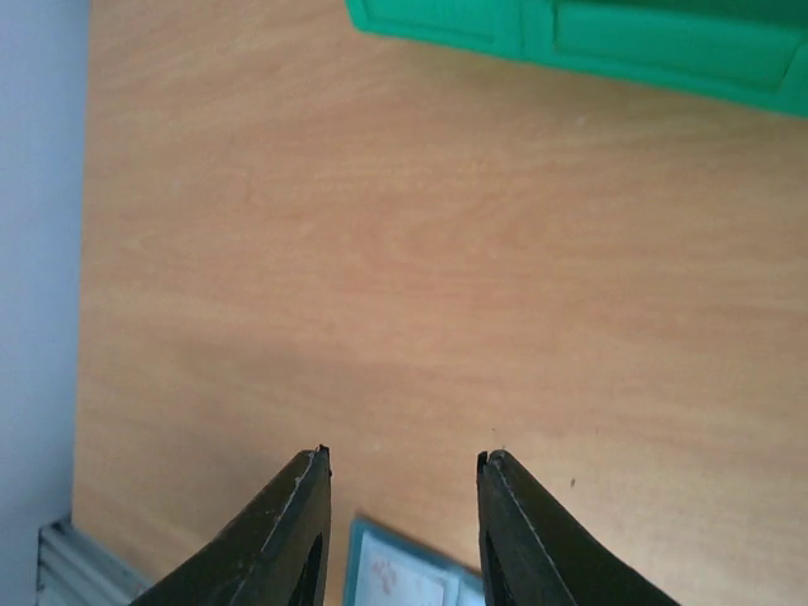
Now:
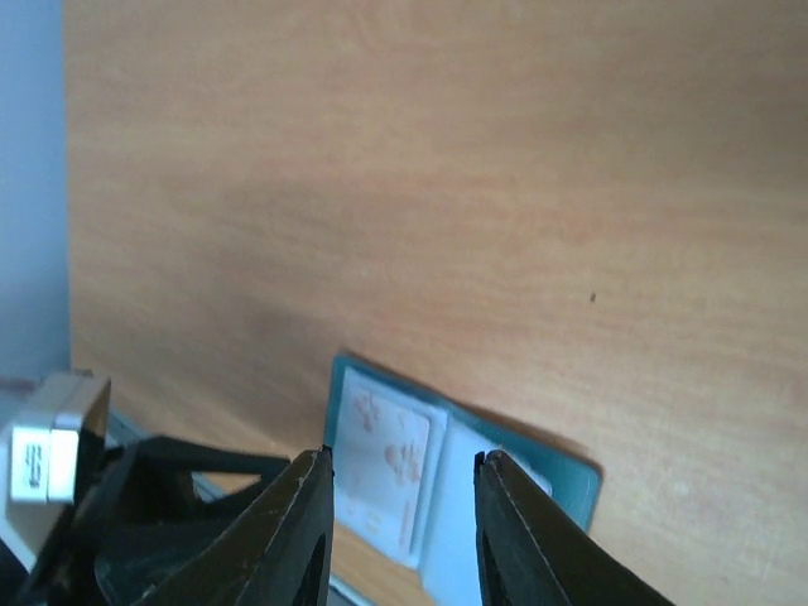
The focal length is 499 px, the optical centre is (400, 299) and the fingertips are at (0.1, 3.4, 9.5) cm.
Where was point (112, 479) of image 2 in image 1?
out of view
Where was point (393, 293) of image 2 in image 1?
[403, 466]
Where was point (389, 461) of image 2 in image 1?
out of view
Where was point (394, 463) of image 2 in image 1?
out of view
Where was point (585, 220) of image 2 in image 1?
[561, 419]
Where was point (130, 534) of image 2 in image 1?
out of view
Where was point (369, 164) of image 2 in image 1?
[375, 355]
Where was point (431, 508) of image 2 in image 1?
out of view
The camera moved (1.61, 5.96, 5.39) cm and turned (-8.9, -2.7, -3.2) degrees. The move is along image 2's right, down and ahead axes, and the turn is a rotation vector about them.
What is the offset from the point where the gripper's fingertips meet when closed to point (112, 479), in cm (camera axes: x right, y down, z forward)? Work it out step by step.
In image 1: out of view, so can't triangulate
Depth by eye ≈ 24.1 cm
Right of the camera ≈ -14.1 cm
Down from the camera ≈ 8.8 cm
From the fingertips = (right, down, depth) − fingertips = (-14.1, 8.8, 24.1) − (0.1, 3.4, 9.5) = (-14.2, 5.4, 14.6) cm
Between the fingers? no
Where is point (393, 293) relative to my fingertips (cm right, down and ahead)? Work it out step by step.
In image 1: (403, 466)
Lens distortion: small
Without the rotation = (403, 466) rotated by (8.9, 2.7, 3.2) degrees = (419, 384)
Shift in y = 384 − 293 = 91 px
Pixels from centre = 384 − 299 = 85 px
Depth = (focal length × move down − pixels from centre × move ahead) / shift = (499 × 5.96 − 85 × 5.39) / 91 = (2974.04 − 458.15) / 91 = 2515.89 / 91 = 27.6 cm
Right of the camera = (x − centre x) × depth / focal length = (393 − 400) × 27.6 / 499 = -0.4 cm
Down from the camera = (y − centre y) × depth / focal length = (293 − 299) × 27.6 / 499 = -0.3 cm
From the fingertips = (right, down, depth) − fingertips = (-0.4, -0.3, 27.6) − (0.1, 3.4, 9.5) = (-0.5, -3.7, 18.1) cm
Between the fingers? no
